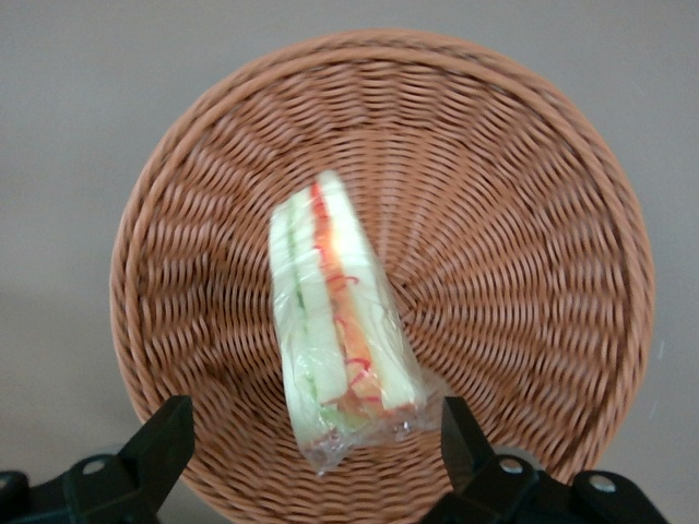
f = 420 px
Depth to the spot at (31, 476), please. 298 mm.
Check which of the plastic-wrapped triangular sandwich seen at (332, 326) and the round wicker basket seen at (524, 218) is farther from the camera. The round wicker basket.
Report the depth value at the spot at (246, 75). 214 mm.
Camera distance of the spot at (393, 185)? 259 mm.
